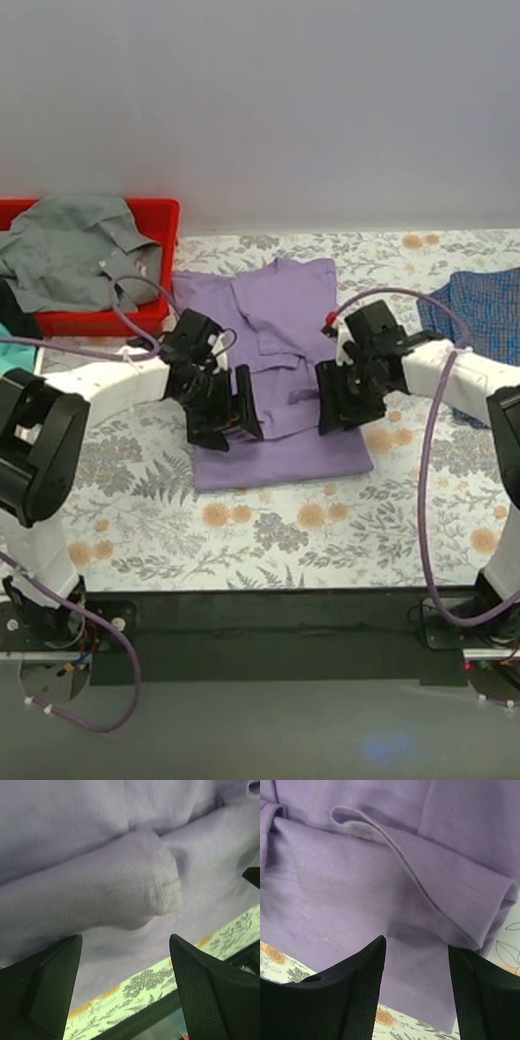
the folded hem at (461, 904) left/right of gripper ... right
